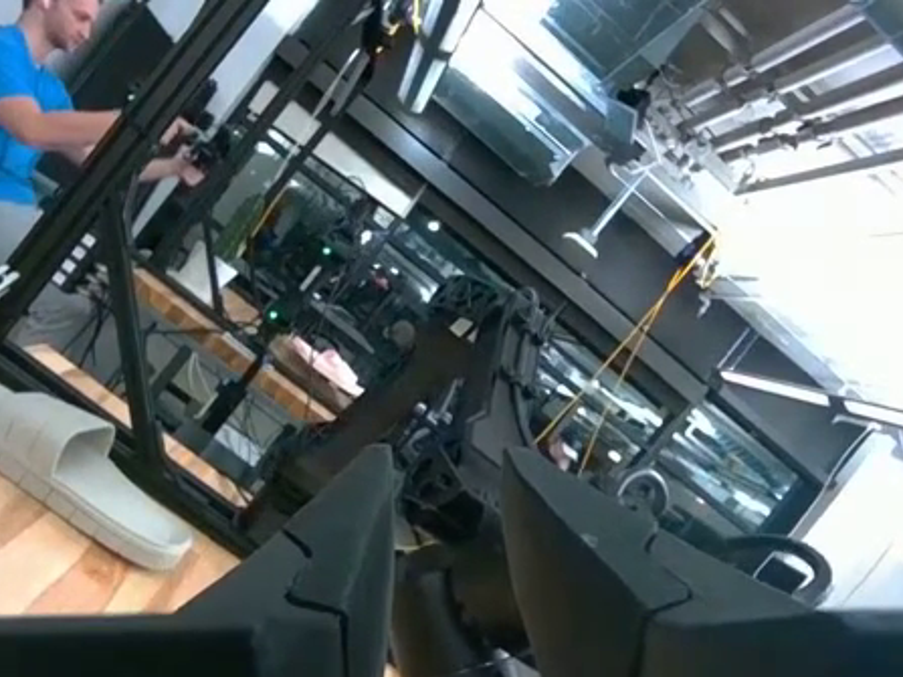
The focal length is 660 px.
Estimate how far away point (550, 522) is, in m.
0.080
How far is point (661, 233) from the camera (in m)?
4.578
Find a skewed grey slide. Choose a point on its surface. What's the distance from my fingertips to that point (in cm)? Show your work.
Where the fingertips would meet: at (464, 469), depth ≈ 10.9 cm
Skewed grey slide: at (43, 441), depth ≈ 55.5 cm
Ahead = object depth - fingertip depth = 55.5 - 10.9 = 44.6 cm
Right of the fingertips ≈ -31.3 cm
Down from the fingertips ≈ 5.3 cm
Straight-line distance = √(ahead² + right² + down²) = √(44.6² + (-31.3)² + 5.3²) = 54.7 cm
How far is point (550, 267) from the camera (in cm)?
453.7
